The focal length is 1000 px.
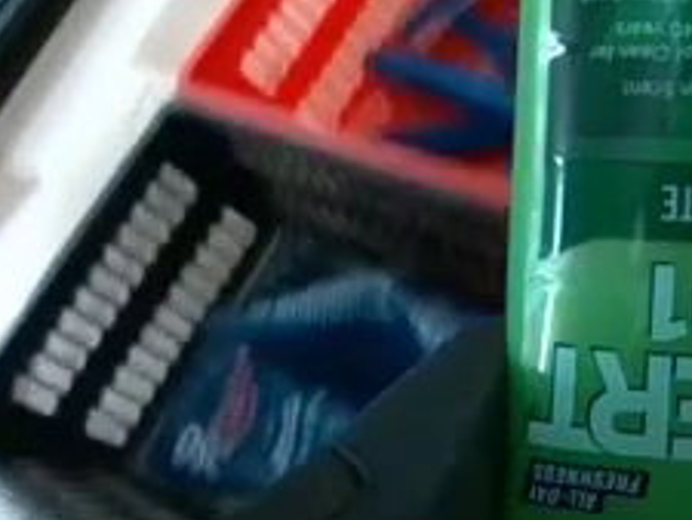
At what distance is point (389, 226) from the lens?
0.269 m

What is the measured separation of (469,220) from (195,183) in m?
0.104

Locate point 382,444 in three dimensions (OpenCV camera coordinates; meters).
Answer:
(0.003, 0.014, 0.078)

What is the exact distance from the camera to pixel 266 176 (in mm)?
300

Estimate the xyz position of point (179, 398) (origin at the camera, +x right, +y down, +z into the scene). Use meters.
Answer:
(-0.047, 0.040, 0.315)

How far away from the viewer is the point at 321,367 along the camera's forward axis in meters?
0.274

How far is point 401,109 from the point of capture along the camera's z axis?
32.1cm

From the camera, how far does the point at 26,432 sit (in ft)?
0.963

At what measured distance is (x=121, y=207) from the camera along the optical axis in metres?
0.297

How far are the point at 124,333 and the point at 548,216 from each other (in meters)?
0.232

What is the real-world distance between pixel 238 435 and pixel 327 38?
125mm

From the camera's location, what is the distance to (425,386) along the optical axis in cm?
8.9

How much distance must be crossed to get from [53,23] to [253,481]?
254mm

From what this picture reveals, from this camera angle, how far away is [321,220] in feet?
0.989

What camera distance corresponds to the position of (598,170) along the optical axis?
8.6 cm

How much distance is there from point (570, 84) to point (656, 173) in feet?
0.039

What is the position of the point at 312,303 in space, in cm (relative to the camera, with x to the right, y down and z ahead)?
(-0.7, 1.1, 26.7)
